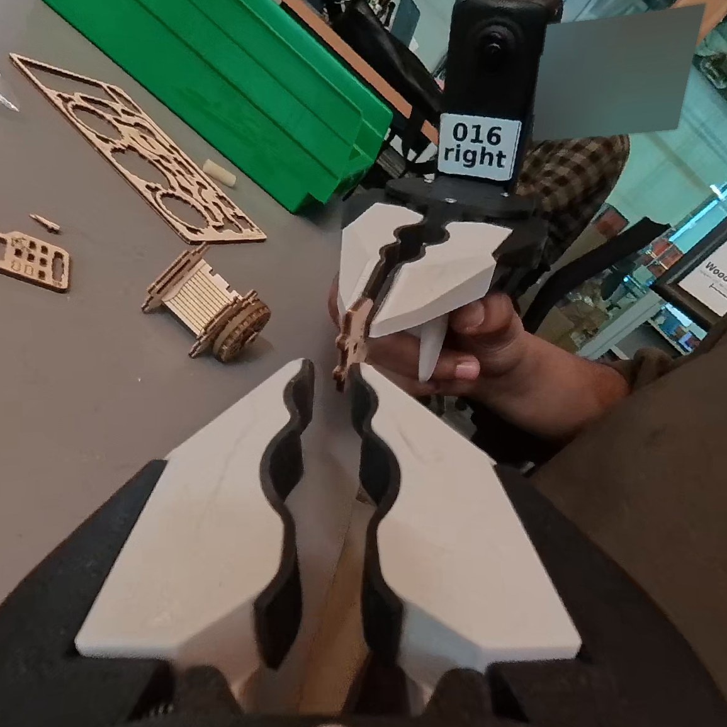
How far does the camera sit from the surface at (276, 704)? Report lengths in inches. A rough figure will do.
Approximately 6 in
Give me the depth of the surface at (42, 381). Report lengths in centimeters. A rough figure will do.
Approximately 17 cm
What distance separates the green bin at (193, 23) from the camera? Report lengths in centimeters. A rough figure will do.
Approximately 41 cm
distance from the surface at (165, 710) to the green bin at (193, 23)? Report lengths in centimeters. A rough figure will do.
Approximately 48 cm
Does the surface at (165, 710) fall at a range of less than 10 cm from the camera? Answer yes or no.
Yes
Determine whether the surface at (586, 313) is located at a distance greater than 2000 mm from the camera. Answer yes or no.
Yes
